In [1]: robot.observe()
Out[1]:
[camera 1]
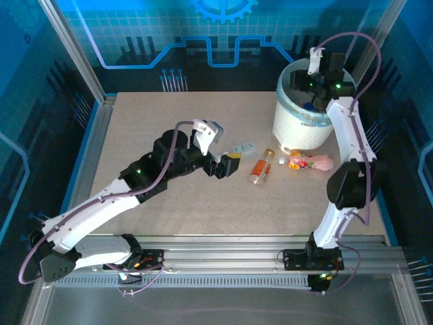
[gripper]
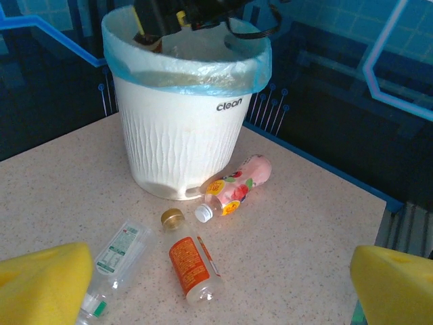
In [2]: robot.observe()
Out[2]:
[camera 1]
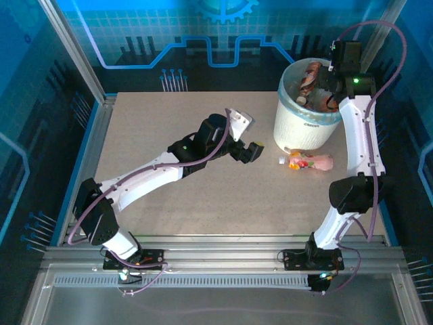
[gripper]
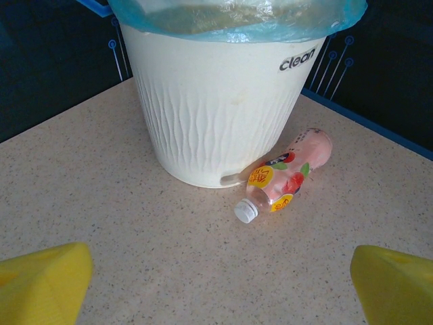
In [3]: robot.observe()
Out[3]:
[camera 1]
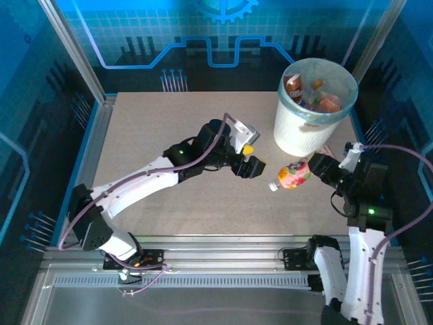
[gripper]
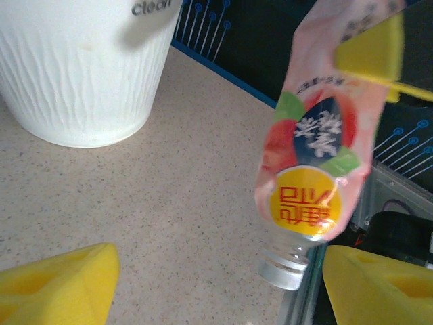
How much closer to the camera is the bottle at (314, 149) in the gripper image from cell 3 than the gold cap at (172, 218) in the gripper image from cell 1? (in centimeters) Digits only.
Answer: 30.0
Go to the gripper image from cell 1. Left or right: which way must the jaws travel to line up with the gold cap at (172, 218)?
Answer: left
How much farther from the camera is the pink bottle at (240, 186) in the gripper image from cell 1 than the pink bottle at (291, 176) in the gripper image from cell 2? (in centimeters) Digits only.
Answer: 13.2
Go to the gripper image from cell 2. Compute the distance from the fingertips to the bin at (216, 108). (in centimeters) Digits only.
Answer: 21.3
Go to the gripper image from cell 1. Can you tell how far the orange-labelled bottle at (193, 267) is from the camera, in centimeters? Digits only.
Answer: 37.9
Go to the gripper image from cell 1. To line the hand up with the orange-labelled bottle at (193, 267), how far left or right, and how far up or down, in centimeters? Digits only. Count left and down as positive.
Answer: (+3.9, +23.5)
